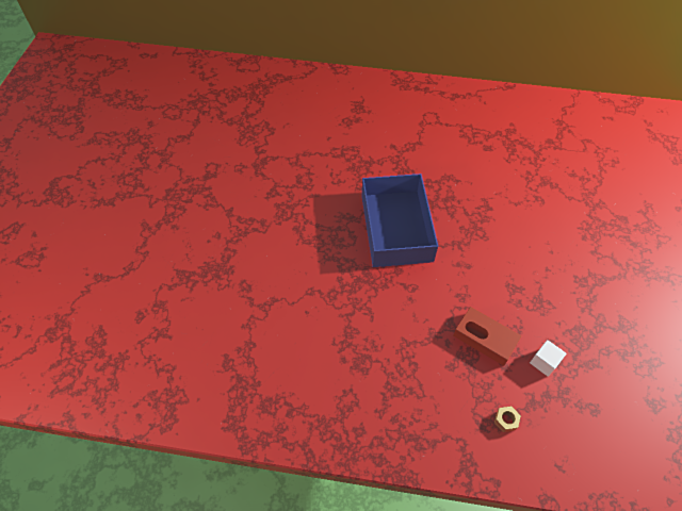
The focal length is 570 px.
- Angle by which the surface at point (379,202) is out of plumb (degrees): 90°
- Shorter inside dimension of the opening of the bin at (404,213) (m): 0.085 m
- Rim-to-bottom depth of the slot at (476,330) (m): 0.016 m
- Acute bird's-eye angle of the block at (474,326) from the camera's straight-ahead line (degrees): 56°
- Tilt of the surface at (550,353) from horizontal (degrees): 0°
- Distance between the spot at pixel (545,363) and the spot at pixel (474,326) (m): 0.097 m
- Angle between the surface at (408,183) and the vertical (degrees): 0°
